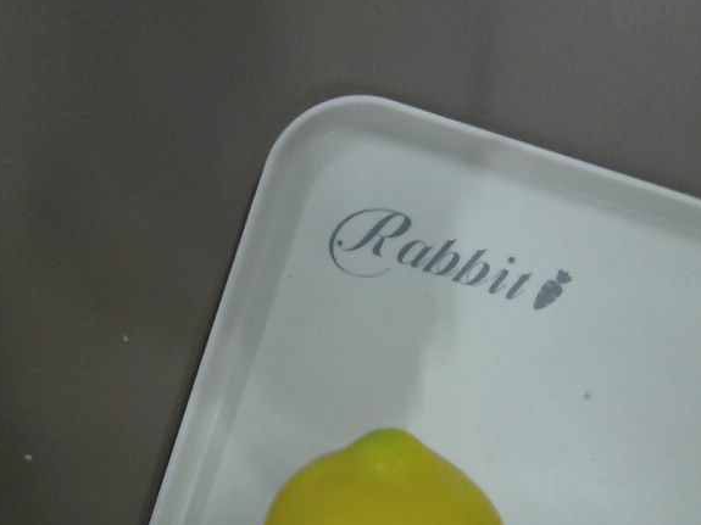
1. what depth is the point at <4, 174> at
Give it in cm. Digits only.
21.9
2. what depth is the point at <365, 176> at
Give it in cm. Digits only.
21.0
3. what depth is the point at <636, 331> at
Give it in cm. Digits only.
20.7
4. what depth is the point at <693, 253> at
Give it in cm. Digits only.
20.5
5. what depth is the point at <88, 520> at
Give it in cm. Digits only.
22.3
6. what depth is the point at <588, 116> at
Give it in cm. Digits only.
20.6
